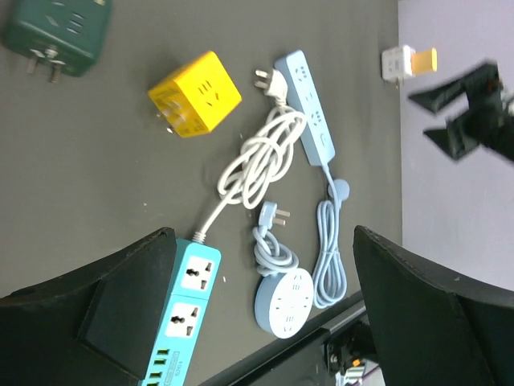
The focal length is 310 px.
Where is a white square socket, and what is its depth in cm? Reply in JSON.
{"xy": [182, 322], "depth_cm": 32.8}
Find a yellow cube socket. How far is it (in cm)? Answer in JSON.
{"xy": [195, 98], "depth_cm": 29.7}
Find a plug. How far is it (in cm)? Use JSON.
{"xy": [268, 215], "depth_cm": 41.5}
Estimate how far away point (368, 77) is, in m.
0.651
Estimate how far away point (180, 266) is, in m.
0.324
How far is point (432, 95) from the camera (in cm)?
49.0
